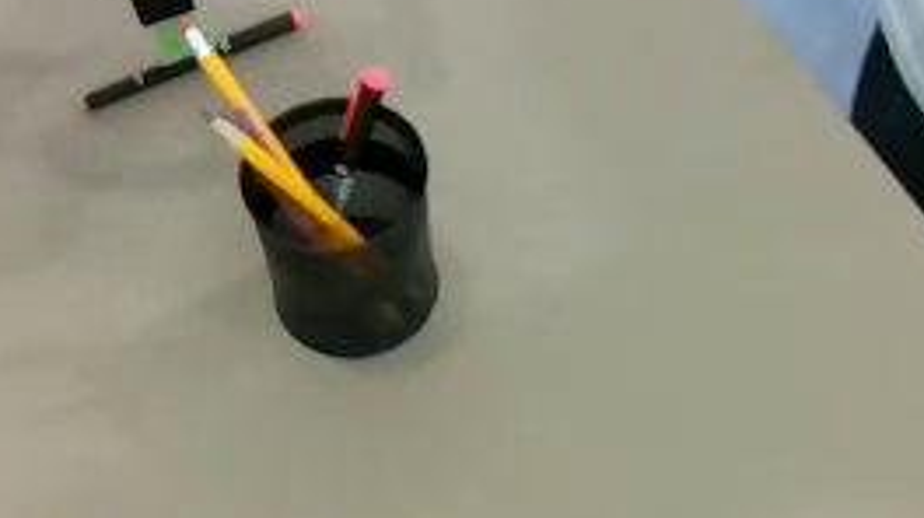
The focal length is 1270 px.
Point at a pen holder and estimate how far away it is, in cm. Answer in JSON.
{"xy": [348, 302], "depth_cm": 56.7}
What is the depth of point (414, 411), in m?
0.598
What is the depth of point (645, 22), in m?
0.701
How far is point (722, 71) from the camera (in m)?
0.686
